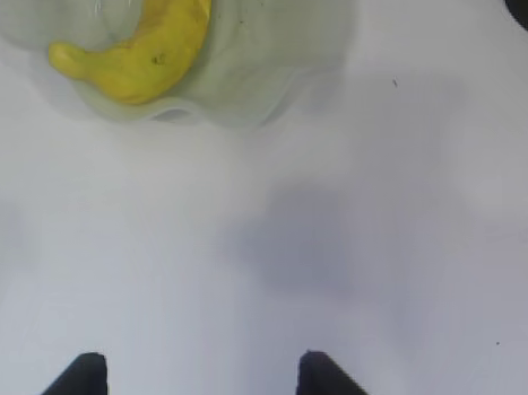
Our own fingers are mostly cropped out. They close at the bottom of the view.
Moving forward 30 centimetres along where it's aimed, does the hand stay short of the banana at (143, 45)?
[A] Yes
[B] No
B

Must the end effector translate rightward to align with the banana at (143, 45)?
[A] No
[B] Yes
A

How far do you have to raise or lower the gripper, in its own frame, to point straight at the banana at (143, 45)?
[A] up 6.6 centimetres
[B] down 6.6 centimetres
A

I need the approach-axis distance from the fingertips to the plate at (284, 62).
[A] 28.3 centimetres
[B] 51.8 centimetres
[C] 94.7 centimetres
A

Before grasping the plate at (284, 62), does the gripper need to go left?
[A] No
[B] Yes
A

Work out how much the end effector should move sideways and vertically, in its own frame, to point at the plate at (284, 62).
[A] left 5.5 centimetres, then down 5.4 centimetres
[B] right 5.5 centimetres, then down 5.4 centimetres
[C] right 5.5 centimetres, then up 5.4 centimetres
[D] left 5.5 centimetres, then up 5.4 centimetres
C

